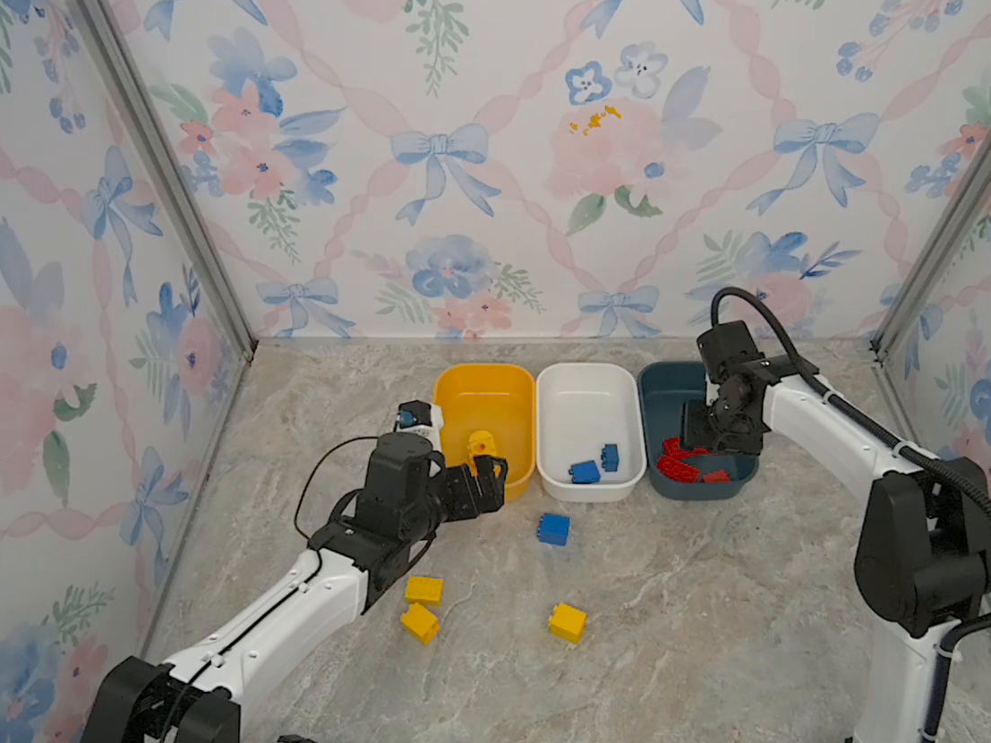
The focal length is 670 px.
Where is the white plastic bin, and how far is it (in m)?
(590, 419), 1.124 m
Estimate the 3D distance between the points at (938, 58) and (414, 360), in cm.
89.7
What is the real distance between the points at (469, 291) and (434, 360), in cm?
13.9
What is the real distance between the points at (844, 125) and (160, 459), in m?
1.11
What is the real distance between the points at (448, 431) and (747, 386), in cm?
51.0
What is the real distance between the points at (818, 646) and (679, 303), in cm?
61.1
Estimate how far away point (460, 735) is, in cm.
81.4
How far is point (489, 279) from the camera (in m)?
1.17
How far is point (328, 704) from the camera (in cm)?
83.4
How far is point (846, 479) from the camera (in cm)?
61.6
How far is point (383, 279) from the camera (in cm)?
116.4
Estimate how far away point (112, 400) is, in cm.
87.4
